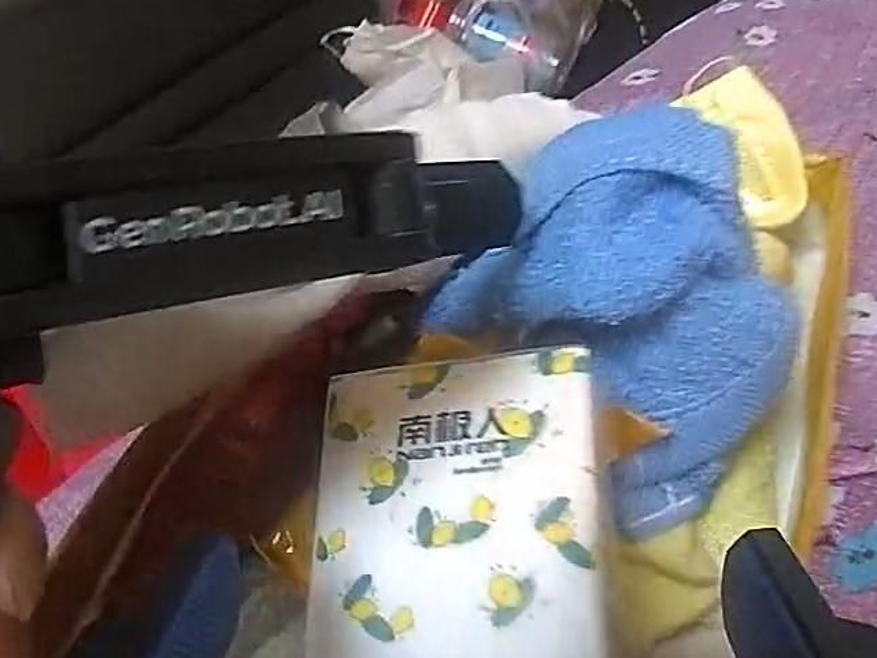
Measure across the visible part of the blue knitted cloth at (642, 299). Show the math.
Real size ~ 7.9 cm
Endpoints: (525, 176), (759, 421)
Apparent size = sqrt((759 - 525)**2 + (421 - 176)**2) = 339 px
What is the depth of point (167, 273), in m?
0.094
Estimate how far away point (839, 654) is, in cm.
8.5
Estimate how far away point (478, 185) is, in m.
0.168
